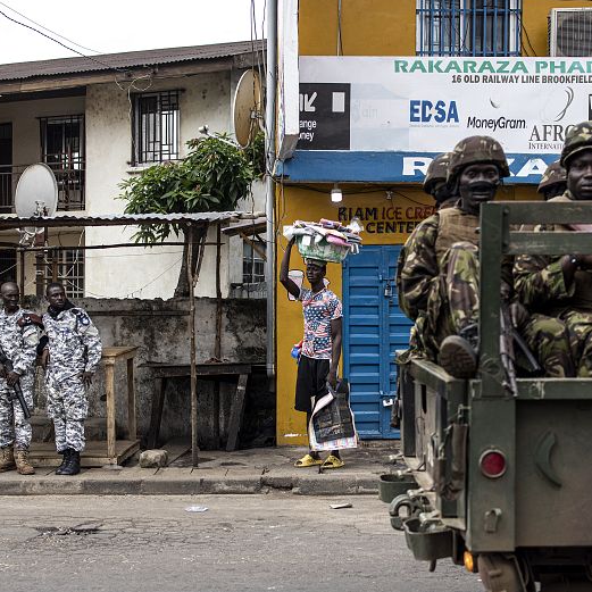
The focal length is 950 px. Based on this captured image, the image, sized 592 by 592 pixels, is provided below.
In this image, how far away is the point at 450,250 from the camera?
388cm

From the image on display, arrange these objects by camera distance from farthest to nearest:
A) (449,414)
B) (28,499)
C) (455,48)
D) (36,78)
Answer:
(36,78)
(455,48)
(28,499)
(449,414)

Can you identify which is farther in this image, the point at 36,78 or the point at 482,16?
the point at 36,78

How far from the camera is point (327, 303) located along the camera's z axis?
8.98 metres

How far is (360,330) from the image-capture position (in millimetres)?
10567

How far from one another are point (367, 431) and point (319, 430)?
5.78ft

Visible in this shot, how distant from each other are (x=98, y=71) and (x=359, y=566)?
48.7ft

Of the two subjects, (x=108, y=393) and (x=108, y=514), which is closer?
(x=108, y=514)

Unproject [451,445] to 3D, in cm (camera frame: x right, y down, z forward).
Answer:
(54, 52, 327)

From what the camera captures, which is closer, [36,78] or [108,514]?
[108,514]

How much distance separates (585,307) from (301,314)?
668cm

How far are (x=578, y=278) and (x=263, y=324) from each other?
7.53 meters

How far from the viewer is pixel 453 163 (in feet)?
14.2

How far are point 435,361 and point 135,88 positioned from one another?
16.5 m

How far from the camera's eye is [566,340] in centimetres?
363

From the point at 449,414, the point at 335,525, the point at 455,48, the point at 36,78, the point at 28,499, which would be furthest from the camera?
the point at 36,78

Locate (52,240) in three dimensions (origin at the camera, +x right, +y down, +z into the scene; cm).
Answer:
(-564, -129, 2209)

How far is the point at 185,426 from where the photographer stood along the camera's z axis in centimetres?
1104

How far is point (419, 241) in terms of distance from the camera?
438cm

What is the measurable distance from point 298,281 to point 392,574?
15.9ft

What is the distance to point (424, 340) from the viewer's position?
4308 millimetres

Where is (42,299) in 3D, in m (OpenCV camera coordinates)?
(-3.04, 0.04, 11.42)

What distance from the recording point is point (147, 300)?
11126 mm
